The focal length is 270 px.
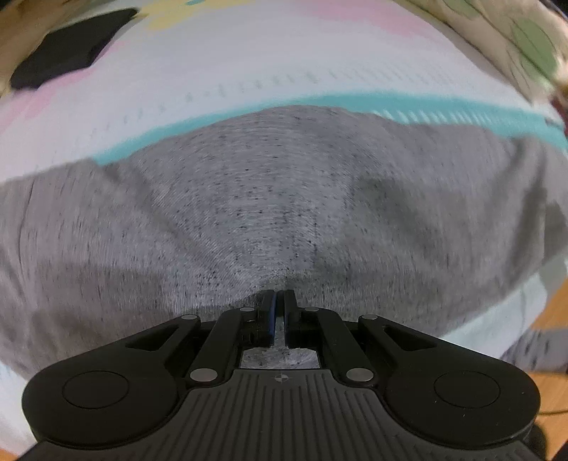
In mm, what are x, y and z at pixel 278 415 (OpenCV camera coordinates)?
(-2, 36, 47)

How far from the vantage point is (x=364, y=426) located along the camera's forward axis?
4.3cm

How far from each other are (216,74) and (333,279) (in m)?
0.255

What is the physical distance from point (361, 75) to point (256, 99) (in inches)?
5.26

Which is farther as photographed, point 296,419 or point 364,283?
point 364,283

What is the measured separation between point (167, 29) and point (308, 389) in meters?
0.482

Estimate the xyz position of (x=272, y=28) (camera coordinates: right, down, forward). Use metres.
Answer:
(-0.023, -0.310, 0.294)

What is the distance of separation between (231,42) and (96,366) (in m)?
0.376

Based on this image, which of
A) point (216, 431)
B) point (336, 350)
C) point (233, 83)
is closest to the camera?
point (216, 431)

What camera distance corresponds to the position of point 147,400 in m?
0.046

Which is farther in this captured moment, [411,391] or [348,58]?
[348,58]

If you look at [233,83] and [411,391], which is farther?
[233,83]

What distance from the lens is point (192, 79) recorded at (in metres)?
0.246

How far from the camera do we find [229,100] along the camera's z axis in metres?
0.230

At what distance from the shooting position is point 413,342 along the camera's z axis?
0.076 m

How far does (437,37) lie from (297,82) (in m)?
0.389

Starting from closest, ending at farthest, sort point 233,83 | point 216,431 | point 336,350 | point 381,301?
point 216,431 → point 336,350 → point 381,301 → point 233,83

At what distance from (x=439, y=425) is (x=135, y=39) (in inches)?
20.52

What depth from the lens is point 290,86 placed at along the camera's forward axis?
0.799ft

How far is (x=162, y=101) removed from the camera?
230 mm

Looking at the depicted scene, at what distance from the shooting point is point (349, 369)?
0.202 feet

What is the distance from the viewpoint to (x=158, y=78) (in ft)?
0.806

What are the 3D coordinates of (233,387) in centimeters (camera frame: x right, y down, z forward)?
(-1.3, 3.4, 5.5)
